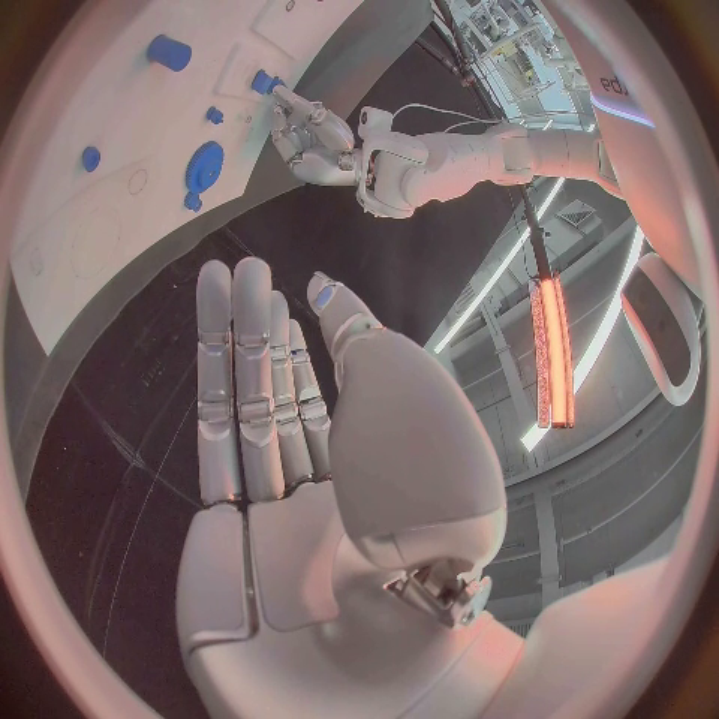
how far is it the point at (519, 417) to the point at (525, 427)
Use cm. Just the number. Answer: 9.3
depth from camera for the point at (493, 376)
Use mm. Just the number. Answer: 2004
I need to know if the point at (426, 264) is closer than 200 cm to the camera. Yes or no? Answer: Yes.
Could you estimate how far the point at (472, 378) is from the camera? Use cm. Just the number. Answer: 221.1
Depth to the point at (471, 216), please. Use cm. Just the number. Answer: 94.8
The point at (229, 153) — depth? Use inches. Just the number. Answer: 8.3
